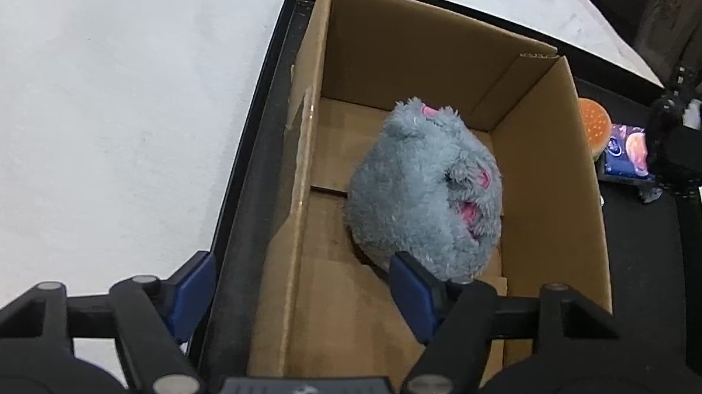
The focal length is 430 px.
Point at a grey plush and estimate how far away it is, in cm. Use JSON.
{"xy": [426, 186], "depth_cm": 19.4}
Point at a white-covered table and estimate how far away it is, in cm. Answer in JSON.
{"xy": [105, 88], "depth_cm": 29.0}
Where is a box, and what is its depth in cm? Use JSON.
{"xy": [531, 94], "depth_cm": 24.3}
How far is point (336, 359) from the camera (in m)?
0.21
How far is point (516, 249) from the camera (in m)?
0.23
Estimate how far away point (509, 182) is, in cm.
25.4
